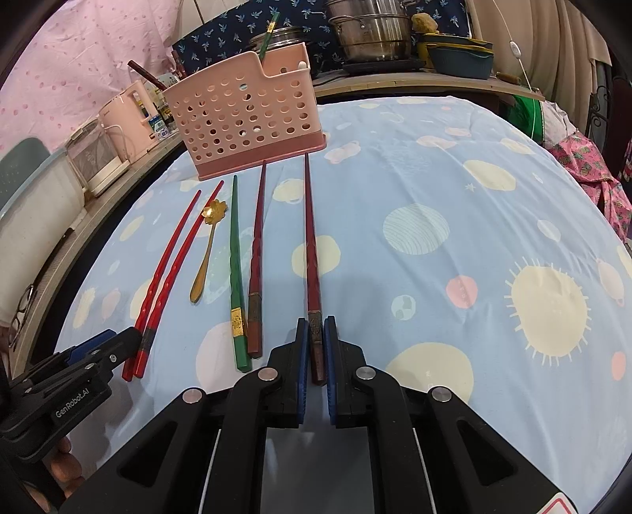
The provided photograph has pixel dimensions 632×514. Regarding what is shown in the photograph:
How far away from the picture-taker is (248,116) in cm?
24.3

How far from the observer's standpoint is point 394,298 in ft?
0.419

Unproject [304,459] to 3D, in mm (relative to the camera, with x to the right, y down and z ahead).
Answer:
(-6, 87, 85)

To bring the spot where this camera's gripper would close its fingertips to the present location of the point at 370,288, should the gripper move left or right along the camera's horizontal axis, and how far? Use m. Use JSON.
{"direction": "right", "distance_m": 0.029}

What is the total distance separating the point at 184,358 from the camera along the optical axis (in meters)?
0.133

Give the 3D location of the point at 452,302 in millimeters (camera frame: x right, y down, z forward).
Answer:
(72, 19, 116)

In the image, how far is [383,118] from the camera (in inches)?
12.41

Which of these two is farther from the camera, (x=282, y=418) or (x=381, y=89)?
(x=381, y=89)

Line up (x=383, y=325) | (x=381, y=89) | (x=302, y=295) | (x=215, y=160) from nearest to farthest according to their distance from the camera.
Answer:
(x=383, y=325) → (x=302, y=295) → (x=215, y=160) → (x=381, y=89)

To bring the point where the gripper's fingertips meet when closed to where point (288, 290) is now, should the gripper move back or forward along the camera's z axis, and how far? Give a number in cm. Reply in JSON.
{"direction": "forward", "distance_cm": 2.0}

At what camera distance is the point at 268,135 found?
264 millimetres

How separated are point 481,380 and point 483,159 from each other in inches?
8.64

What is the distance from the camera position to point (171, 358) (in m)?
0.135

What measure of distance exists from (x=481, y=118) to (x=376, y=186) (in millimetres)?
295

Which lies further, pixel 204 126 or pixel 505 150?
pixel 204 126

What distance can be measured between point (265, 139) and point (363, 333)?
25.5 cm

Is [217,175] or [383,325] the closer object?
[383,325]

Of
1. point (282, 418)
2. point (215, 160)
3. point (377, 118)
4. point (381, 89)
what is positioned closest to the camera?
point (282, 418)

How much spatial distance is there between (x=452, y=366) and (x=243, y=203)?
22.2cm

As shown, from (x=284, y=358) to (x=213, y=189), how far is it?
10.21 inches

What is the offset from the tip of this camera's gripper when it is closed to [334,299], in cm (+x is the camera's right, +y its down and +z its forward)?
(0.8, -1.8, 0.8)

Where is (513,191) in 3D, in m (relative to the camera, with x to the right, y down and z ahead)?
(0.171, -0.065, 0.156)

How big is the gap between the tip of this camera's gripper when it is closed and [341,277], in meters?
0.036

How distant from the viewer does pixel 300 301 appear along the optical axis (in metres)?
0.142

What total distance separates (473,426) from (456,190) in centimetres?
17.8

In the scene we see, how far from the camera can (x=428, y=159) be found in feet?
0.681

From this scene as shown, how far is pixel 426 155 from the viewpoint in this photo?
0.214 m
